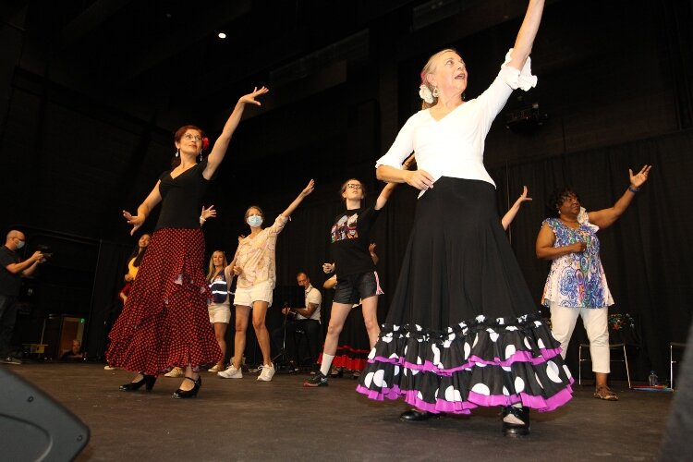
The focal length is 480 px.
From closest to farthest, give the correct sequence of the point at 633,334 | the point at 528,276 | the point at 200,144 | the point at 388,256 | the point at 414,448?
1. the point at 414,448
2. the point at 200,144
3. the point at 633,334
4. the point at 528,276
5. the point at 388,256

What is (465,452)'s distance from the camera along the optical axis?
1.43 meters

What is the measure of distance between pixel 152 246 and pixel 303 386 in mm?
1833

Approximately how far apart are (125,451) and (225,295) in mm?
4880

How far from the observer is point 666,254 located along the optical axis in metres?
6.03

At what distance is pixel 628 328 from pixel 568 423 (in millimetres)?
4337

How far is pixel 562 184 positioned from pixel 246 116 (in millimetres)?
6977

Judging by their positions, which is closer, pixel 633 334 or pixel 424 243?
pixel 424 243

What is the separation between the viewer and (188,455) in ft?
4.30

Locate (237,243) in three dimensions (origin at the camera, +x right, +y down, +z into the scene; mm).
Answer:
(-2598, 296, 11477)

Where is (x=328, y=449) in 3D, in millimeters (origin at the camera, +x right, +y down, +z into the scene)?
(-53, 647, 1433)

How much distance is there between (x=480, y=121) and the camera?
2031 millimetres

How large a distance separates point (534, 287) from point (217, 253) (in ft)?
14.5

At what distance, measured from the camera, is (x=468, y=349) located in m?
1.76

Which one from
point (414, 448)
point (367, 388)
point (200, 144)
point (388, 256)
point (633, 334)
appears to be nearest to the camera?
point (414, 448)

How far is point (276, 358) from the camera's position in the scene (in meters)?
7.30

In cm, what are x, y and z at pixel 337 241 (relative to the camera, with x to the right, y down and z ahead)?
(-8, 9, 430)

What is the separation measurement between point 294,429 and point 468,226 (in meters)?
1.02

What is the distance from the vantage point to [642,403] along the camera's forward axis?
10.5 feet

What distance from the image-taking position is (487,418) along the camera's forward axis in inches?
88.9

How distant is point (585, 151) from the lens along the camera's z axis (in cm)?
681

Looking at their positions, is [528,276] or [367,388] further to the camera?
[528,276]

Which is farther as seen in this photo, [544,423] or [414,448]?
[544,423]
